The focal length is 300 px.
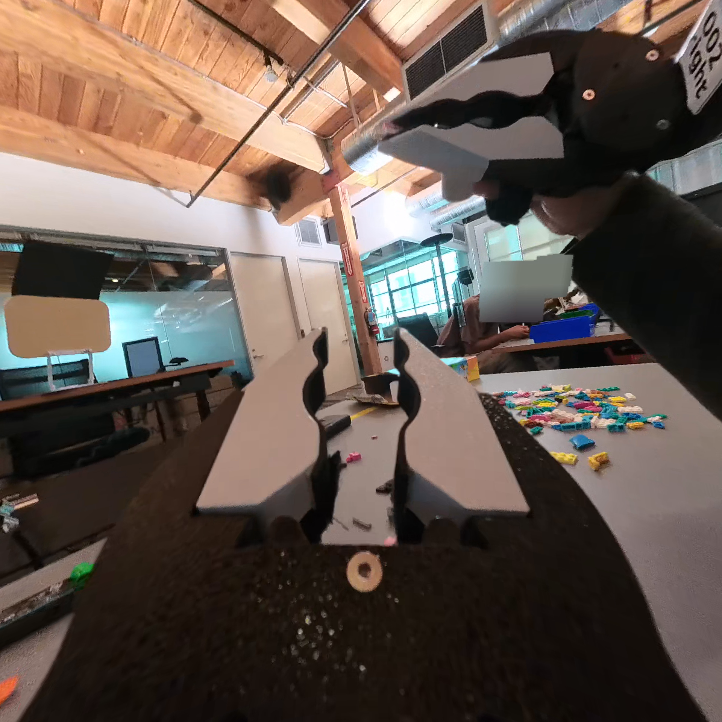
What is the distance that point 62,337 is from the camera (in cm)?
123.0

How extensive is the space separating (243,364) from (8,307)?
3216 mm

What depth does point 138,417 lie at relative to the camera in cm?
327.0

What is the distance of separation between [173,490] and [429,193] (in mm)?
5662

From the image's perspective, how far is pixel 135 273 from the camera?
11.140ft

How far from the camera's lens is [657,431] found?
338mm

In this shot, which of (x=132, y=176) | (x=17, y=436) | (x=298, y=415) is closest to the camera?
(x=298, y=415)

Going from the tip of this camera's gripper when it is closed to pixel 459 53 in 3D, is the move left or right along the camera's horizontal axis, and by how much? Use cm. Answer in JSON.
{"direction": "right", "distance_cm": 69.5}

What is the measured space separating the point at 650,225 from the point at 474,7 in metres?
2.99

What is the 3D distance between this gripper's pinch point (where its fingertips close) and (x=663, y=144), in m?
0.19

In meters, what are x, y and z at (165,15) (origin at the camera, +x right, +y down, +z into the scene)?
(-1.428, -2.528, 2.215)

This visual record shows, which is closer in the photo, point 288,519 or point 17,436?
point 288,519

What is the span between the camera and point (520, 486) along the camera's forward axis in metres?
0.07

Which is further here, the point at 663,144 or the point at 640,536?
the point at 640,536

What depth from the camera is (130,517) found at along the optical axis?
2.39 inches

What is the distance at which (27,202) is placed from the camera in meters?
2.76

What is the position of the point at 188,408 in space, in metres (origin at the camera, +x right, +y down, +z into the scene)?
(-2.076, 0.572, 3.639)

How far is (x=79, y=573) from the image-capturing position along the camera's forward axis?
254mm

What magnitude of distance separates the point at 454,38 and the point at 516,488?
3.17 m

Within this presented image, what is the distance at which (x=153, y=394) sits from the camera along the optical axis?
4.839 ft

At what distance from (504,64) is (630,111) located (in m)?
0.07

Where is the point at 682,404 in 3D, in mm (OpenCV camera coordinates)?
(422, 58, 398)

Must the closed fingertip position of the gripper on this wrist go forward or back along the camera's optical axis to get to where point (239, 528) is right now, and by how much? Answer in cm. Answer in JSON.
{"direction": "back", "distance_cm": 9.3}

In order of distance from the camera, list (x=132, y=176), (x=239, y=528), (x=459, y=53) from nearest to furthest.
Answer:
1. (x=239, y=528)
2. (x=459, y=53)
3. (x=132, y=176)

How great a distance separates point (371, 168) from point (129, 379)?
301.8 centimetres

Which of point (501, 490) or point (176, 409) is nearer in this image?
point (501, 490)

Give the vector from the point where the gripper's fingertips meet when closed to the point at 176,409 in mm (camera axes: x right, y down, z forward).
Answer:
(-2223, 596, 3491)
